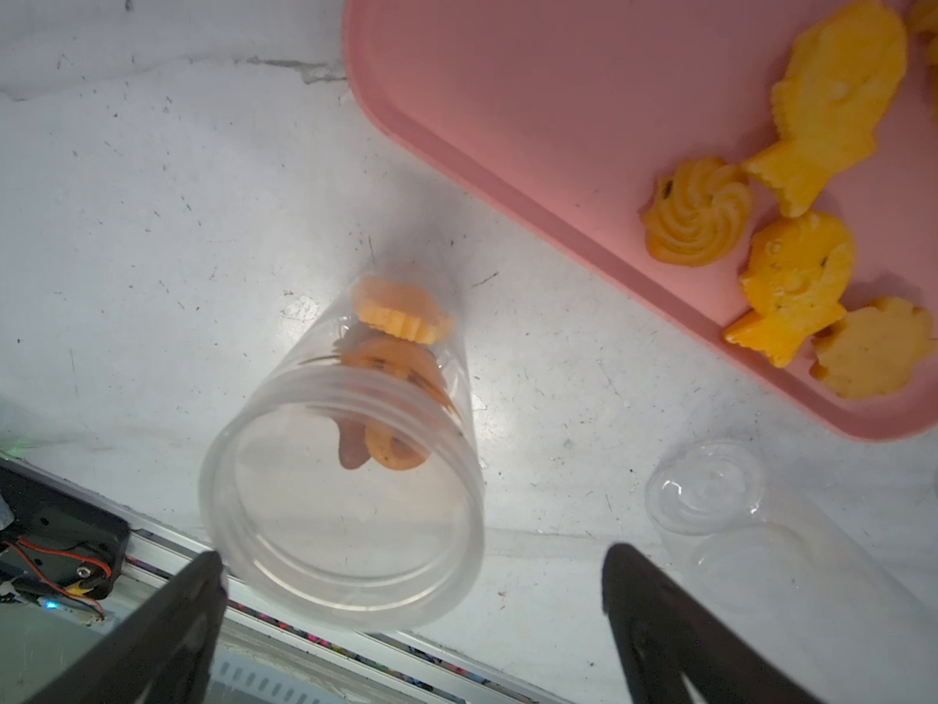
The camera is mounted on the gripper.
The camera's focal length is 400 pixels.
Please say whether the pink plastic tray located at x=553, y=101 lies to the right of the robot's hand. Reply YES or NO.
YES.
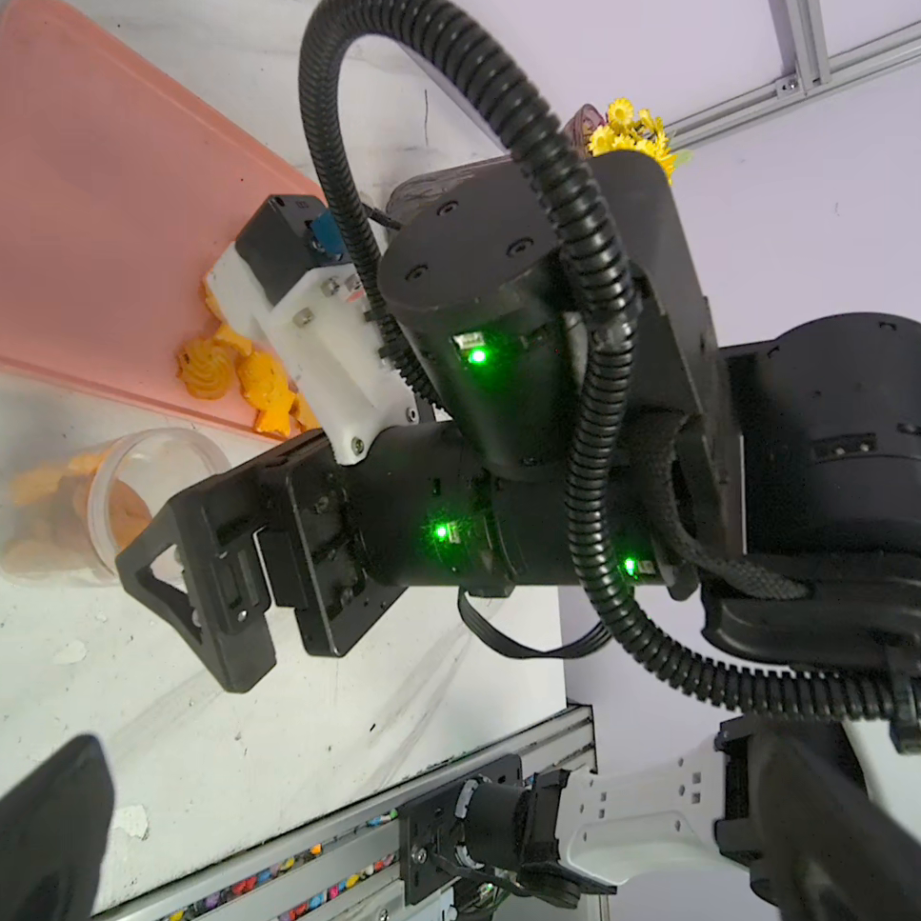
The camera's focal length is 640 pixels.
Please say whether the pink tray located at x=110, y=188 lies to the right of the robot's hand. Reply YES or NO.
NO.
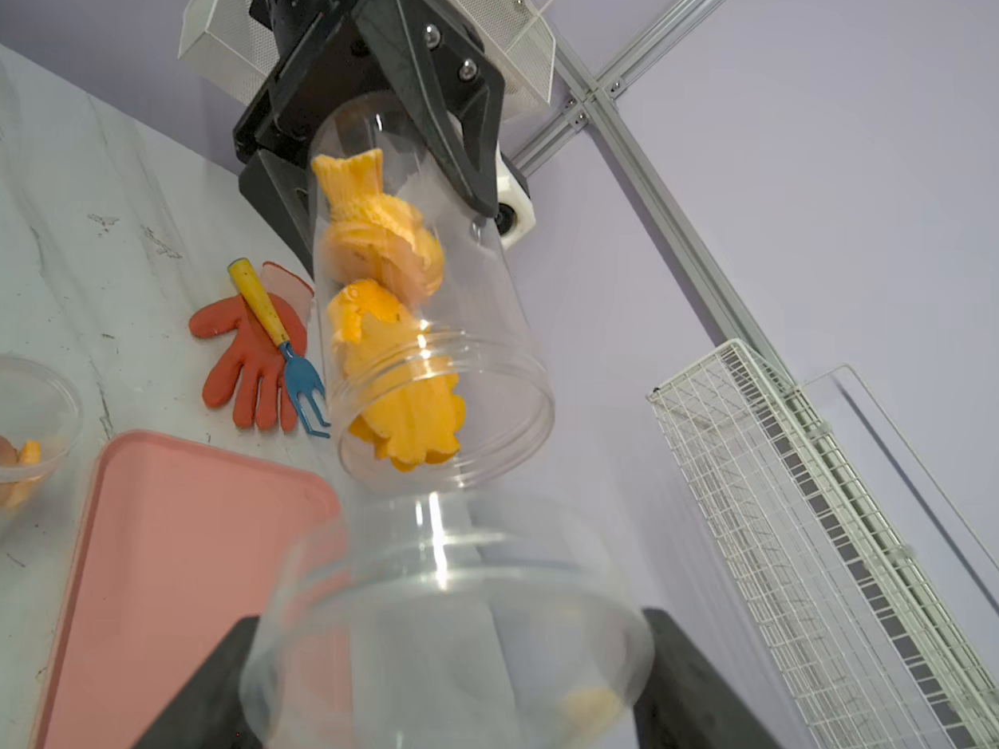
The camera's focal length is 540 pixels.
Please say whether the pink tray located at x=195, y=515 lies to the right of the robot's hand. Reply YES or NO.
NO.
